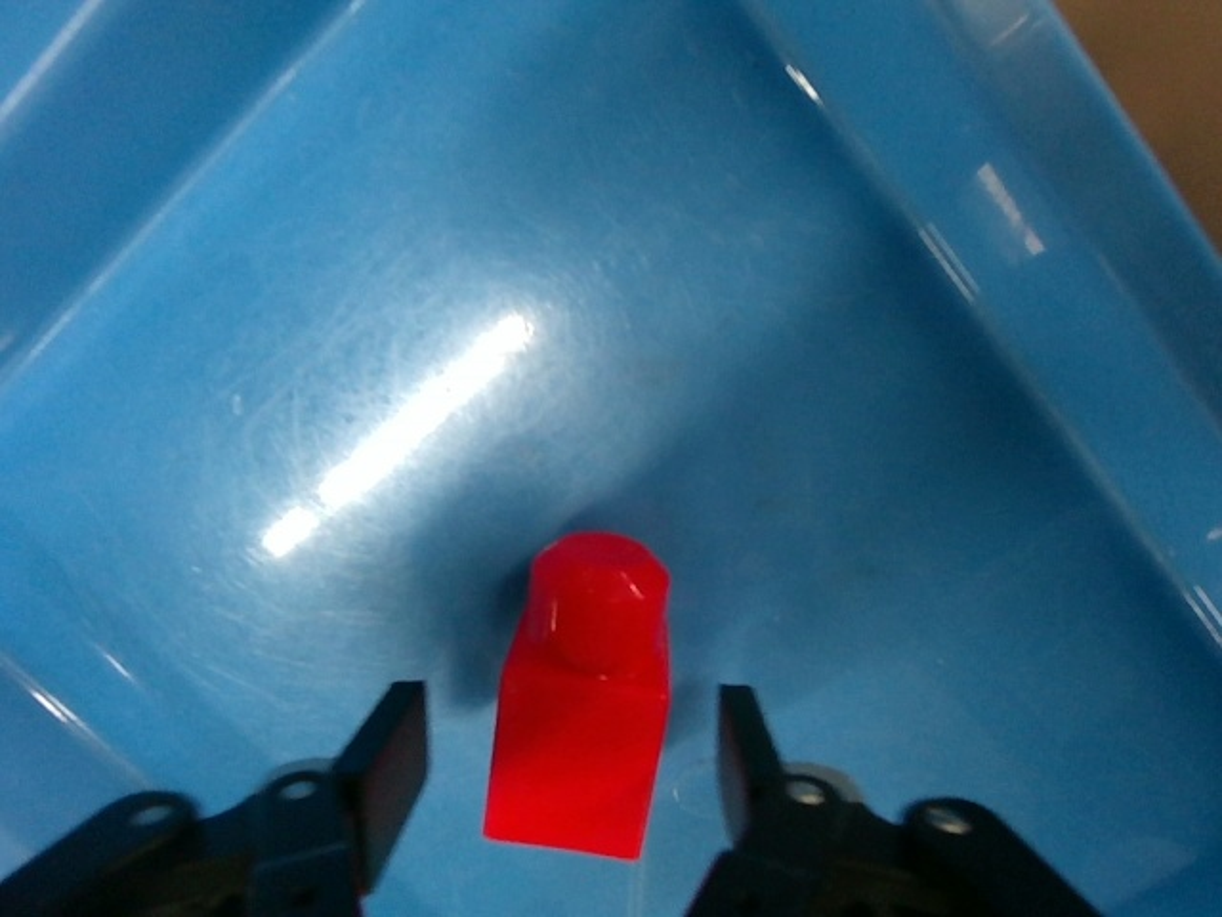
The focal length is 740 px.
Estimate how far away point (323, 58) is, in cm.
13.8
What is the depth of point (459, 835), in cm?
18.1
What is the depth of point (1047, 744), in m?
0.167
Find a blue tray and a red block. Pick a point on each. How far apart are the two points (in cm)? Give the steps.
Blue tray: at (860, 289), depth ≈ 14.4 cm
Red block: at (579, 709), depth ≈ 13.5 cm
Offset in the image plane ≈ 9.6 cm
Depth offset = 14.4 − 13.5 = 0.9 cm
Distance = √(offset in the image plane² + depth offset²) = √(9.6² + 0.9²) = 9.6 cm
